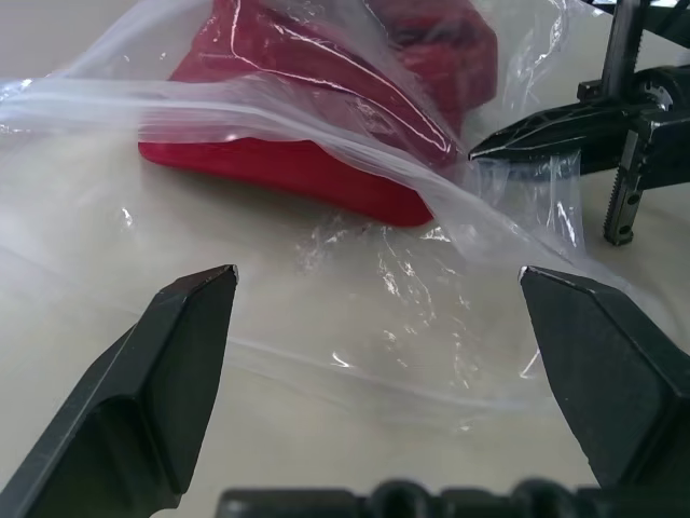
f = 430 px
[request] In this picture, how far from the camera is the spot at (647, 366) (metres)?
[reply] It's 0.062 m away.
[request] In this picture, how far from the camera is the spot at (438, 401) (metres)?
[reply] It's 0.143 m away.
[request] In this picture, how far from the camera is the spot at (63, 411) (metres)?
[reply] It's 0.059 m away.
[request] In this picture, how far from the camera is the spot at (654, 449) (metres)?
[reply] It's 0.061 m away.
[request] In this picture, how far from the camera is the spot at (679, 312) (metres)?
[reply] It's 0.195 m away.
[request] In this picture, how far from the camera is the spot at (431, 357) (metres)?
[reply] It's 0.154 m away.
